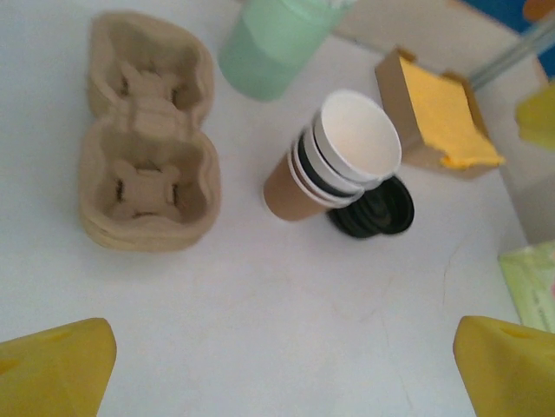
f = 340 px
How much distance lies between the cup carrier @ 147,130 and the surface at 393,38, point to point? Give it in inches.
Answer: 24.2
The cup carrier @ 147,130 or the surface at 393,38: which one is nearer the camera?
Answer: cup carrier @ 147,130
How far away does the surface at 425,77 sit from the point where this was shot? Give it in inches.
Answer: 24.9
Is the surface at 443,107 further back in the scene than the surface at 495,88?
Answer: no
